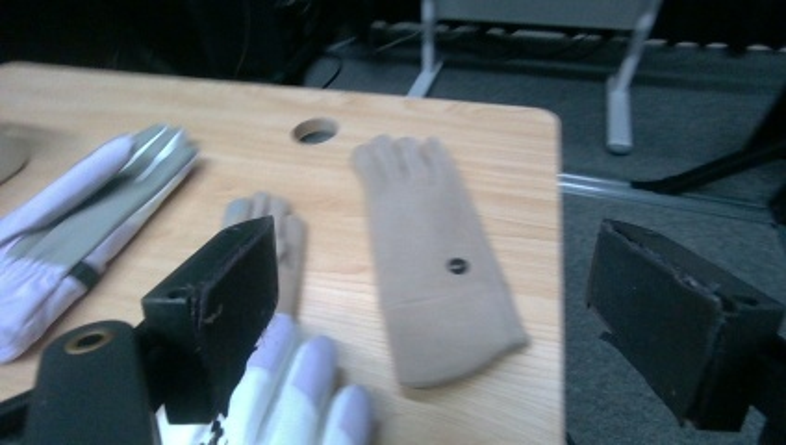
The span of the tan knit glove at (431,254) from edge to edge is 8.6 centimeters.
